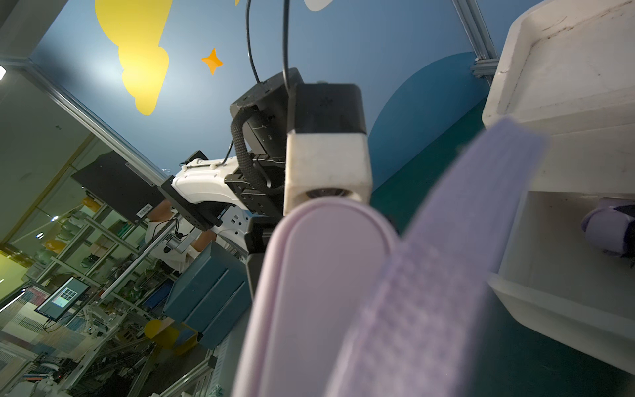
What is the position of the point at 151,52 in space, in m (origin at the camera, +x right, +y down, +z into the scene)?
(-0.465, -0.360, 0.623)

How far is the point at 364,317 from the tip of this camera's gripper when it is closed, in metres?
0.047

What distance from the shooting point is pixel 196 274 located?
0.793 meters

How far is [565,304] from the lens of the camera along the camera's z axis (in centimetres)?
19.4

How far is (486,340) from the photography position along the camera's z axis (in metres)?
0.328

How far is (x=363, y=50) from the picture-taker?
65.1cm

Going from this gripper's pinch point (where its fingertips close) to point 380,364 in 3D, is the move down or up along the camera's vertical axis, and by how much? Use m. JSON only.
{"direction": "up", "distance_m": 0.017}

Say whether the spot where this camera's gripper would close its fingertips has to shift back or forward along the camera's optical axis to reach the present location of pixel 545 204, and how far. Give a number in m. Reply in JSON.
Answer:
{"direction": "forward", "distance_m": 0.188}

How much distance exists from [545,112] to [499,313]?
281 mm

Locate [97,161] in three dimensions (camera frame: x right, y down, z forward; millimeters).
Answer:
(-768, -92, 775)

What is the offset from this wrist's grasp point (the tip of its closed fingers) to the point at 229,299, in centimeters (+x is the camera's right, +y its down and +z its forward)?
(-33.3, 33.7, 75.4)

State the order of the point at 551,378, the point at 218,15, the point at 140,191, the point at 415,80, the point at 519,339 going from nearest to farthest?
the point at 551,378 < the point at 519,339 < the point at 218,15 < the point at 415,80 < the point at 140,191

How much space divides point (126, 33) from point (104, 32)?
58 mm

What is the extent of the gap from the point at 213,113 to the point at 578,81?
755 mm

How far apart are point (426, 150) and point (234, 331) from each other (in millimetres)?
920

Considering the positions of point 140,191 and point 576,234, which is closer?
point 576,234

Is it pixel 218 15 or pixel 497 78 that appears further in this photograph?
pixel 218 15

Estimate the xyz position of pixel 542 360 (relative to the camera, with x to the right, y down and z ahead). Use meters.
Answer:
(0.283, 0.199, 0.279)

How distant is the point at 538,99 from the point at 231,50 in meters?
0.673

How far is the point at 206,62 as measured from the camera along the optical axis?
635 millimetres

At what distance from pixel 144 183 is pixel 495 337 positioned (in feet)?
3.579

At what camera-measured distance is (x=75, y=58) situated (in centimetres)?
62.3

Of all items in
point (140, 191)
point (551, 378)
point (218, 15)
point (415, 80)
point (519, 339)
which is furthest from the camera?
point (140, 191)

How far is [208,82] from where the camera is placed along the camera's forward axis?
65.4 cm

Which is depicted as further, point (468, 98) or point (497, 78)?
point (468, 98)

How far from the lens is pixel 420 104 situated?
0.715m

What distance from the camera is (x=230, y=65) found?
0.638m
